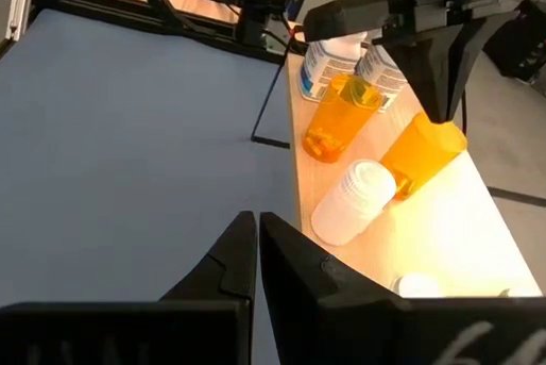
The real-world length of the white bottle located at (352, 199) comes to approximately 63 millimetres.
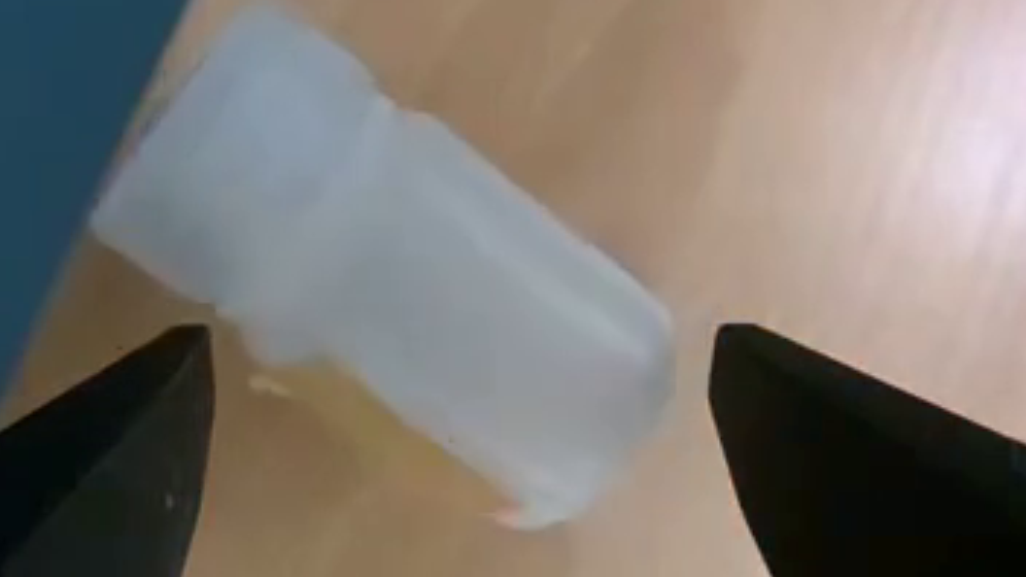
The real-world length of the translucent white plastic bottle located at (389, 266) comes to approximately 64 millimetres.
